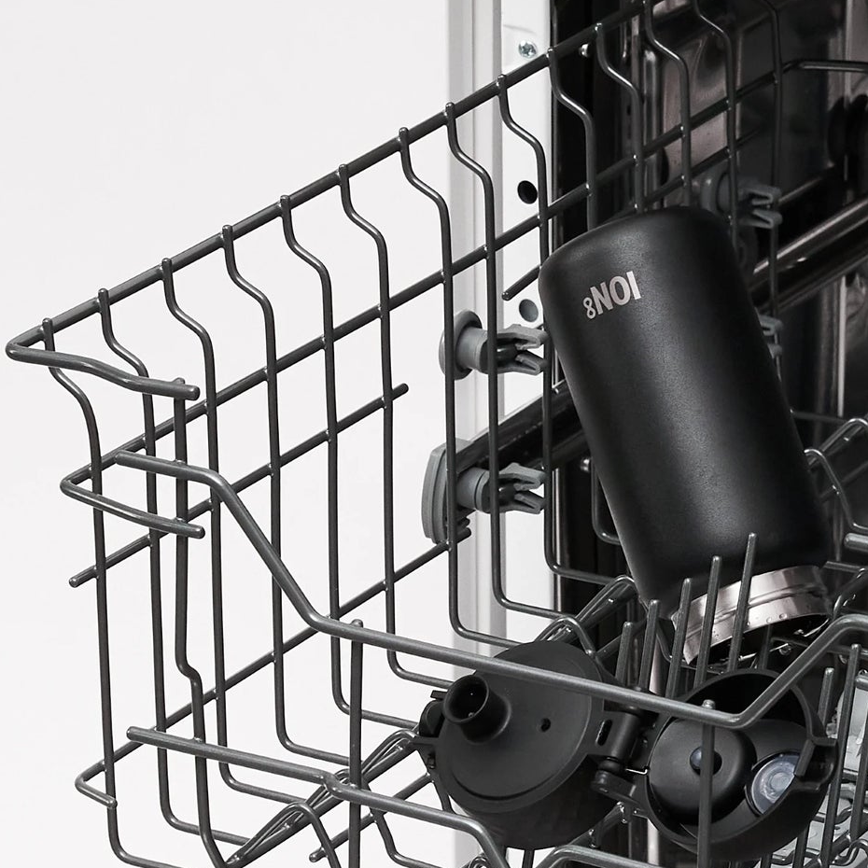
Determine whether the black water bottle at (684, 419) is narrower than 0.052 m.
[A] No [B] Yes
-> A
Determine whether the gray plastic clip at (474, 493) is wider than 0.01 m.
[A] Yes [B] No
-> A
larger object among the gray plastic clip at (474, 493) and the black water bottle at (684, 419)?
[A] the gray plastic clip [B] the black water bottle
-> B
